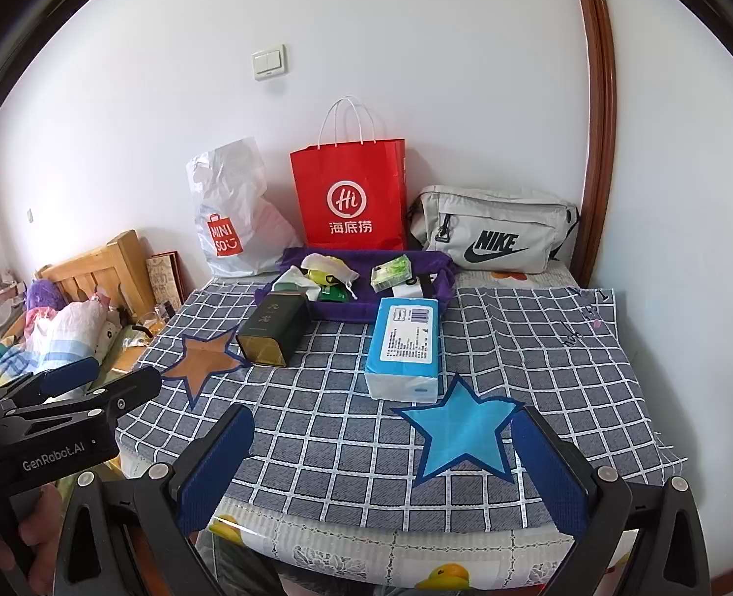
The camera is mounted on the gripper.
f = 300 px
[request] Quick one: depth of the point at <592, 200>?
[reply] 58.7 centimeters.
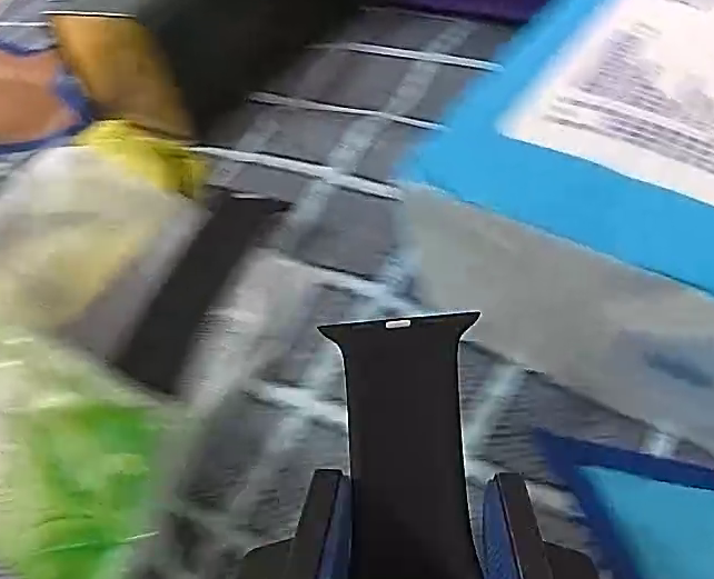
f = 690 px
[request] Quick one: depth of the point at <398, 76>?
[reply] 26.6 centimeters.
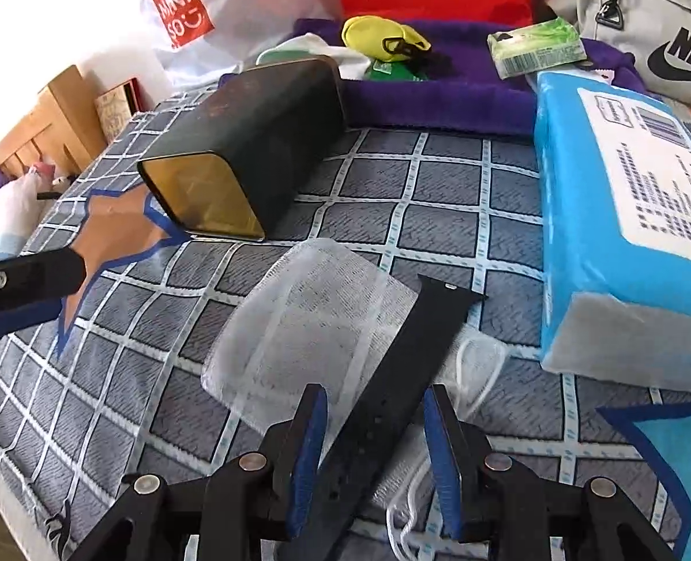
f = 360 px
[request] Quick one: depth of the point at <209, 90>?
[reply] 38.1 centimeters.
